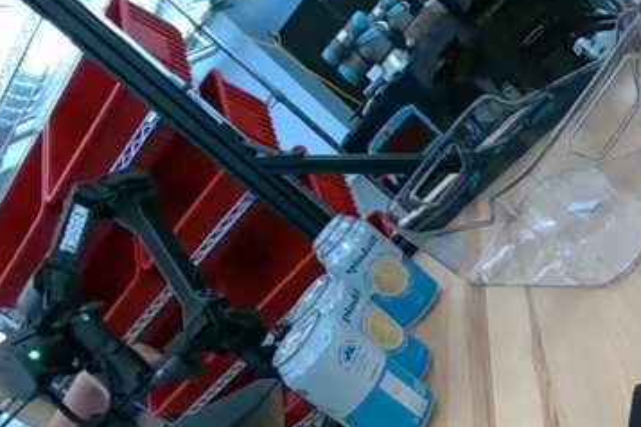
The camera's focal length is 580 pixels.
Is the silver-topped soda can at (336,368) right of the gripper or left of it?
Relative to my fingers, the silver-topped soda can at (336,368) is on my left.
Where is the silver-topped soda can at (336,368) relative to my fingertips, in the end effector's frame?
In the end effector's own frame, reaching the silver-topped soda can at (336,368) takes a move of 6.1 cm to the left, 14.2 cm down and 28.6 cm forward.
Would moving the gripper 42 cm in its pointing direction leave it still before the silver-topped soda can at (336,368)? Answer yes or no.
no
